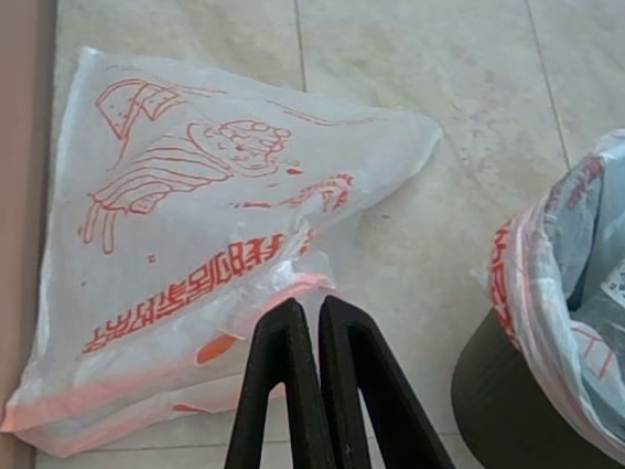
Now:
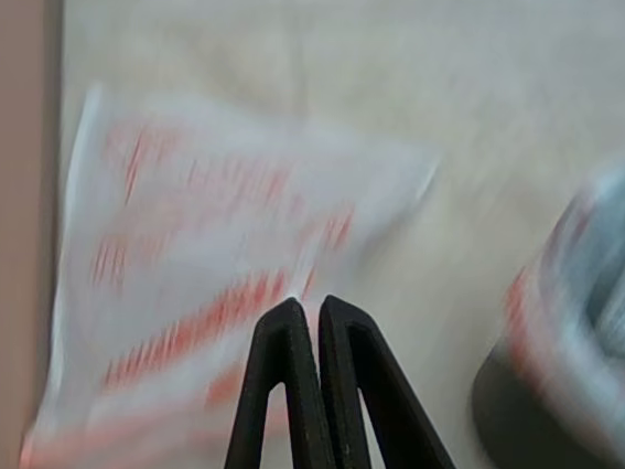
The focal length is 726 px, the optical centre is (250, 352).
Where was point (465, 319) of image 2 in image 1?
[461, 295]
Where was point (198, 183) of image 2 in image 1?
[194, 144]
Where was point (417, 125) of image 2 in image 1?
[419, 95]
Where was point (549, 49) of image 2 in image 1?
[556, 23]
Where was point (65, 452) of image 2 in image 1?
[49, 415]
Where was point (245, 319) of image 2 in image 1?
[237, 285]
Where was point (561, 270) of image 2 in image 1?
[565, 244]
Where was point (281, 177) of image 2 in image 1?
[279, 142]
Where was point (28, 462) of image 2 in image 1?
[11, 426]
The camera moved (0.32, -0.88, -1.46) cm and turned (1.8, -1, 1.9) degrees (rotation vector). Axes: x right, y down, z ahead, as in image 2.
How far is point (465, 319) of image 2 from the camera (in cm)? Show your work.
Same point in image 1: (461, 295)
Lens distortion: small
With the camera's turn undone = (461, 295) rotated by (-1.8, 1, -1.9) degrees = (473, 310)
Disparity in y = 310 - 319 = -9 px, too small to triangulate
Depth ≈ 80.9 cm
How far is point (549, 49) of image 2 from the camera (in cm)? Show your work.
Same point in image 1: (556, 23)
Lens distortion: small
With the camera's turn undone = (556, 23) rotated by (-1.8, 1, -1.9) degrees = (556, 38)
Disparity in y = 38 - 49 = -11 px
Pixels from centre = 38 - 352 = -314 px
Depth = (focal length · move down - pixels from centre · move ahead) / disparity = (726 · (-0.88) - (-314) · (-1.46)) / (-11) = (-638.88 - 458.44) / (-11) = -1097.32 / (-11) = 99.8 cm
